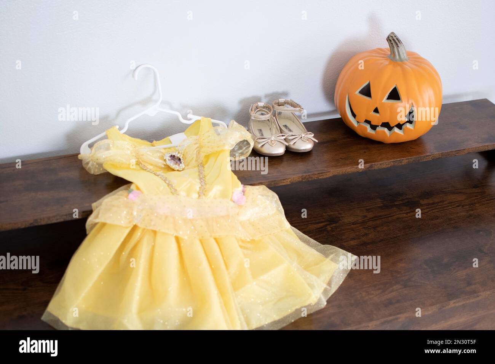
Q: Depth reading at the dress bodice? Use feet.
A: 4.2 feet
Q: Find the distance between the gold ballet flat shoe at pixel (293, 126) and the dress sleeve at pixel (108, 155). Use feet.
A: 1.3 feet
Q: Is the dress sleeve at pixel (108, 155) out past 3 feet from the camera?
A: Yes
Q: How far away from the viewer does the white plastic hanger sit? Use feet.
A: 4.6 feet
